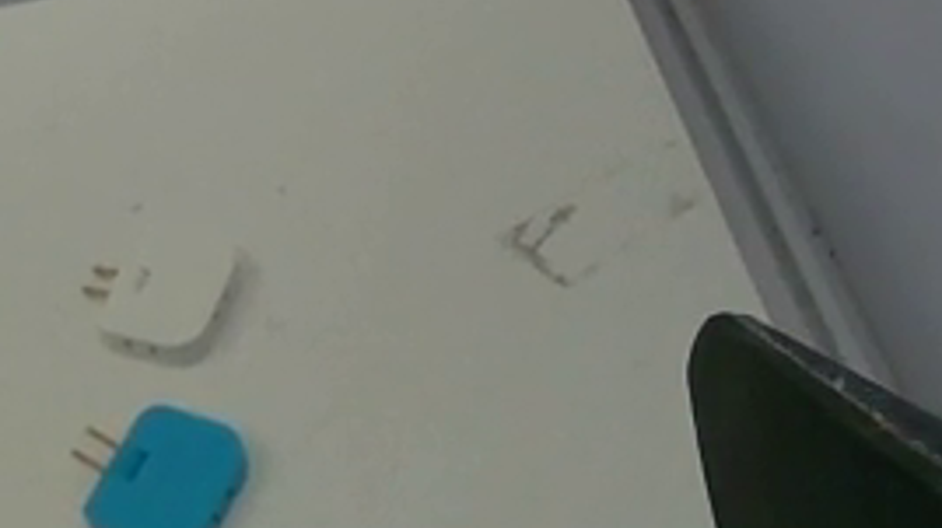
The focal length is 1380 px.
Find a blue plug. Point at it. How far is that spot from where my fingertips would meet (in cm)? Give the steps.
Where the fingertips would meet: at (291, 348), depth ≈ 14.9 cm
Blue plug: at (173, 477), depth ≈ 59.0 cm
Ahead = object depth - fingertip depth = 59.0 - 14.9 = 44.1 cm
Right of the fingertips ≈ -5.5 cm
Down from the fingertips ≈ 10.8 cm
Distance = √(ahead² + right² + down²) = √(44.1² + (-5.5)² + 10.8²) = 45.7 cm
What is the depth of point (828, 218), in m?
0.678
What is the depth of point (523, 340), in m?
0.631
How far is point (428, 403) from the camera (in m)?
0.615
